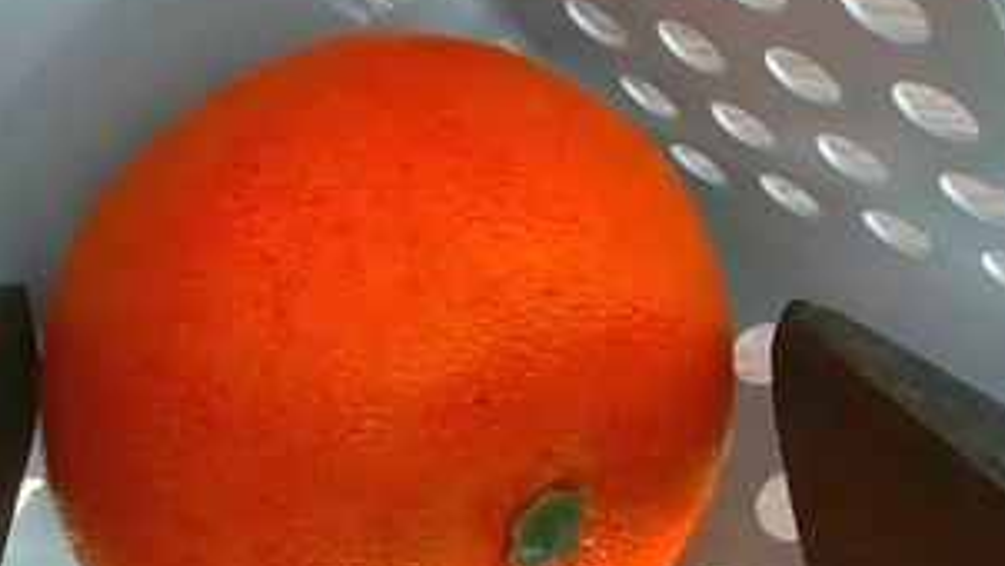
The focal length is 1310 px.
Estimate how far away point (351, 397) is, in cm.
11.7
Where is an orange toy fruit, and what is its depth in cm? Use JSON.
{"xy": [387, 371], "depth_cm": 11.8}
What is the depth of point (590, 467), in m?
0.12
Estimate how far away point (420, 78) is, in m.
0.13
